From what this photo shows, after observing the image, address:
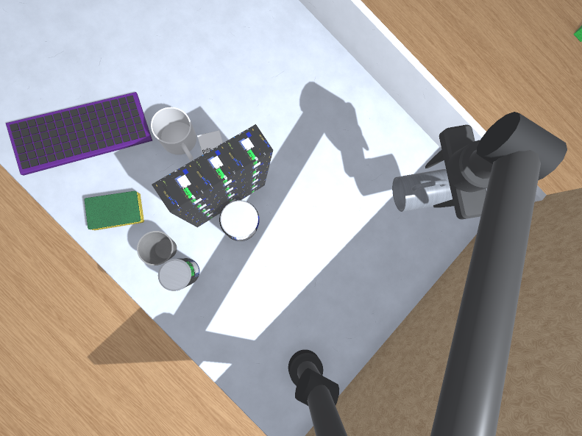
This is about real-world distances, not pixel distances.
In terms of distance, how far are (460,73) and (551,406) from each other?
6.518 ft

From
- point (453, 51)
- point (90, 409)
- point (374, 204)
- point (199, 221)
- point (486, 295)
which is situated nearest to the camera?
point (486, 295)

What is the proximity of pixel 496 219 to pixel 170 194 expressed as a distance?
1.480ft

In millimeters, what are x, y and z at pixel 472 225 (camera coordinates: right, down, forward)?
(519, 21, 870)

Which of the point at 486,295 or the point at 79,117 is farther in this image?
the point at 79,117

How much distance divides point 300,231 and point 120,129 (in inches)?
20.21

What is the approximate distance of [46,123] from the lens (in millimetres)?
729

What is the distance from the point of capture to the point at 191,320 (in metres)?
0.734

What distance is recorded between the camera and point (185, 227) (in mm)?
758

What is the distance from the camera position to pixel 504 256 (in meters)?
0.311

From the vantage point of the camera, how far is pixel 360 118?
33.90 inches

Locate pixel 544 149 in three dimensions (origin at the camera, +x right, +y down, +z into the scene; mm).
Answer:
(293, -79, 352)

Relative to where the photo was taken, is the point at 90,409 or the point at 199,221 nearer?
the point at 199,221

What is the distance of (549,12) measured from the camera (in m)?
2.025

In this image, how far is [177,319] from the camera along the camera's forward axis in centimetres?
73.0

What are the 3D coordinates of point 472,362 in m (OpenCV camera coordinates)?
(0.166, 0.133, 0.279)

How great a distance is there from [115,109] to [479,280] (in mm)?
834

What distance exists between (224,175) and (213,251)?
1.004ft

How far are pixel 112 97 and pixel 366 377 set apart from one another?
0.928 metres

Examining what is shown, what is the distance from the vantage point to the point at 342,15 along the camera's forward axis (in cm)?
80.0

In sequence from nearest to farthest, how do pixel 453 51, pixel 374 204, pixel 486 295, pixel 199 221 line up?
1. pixel 486 295
2. pixel 199 221
3. pixel 374 204
4. pixel 453 51

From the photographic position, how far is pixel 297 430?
2.421ft

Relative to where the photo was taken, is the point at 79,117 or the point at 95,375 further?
the point at 95,375
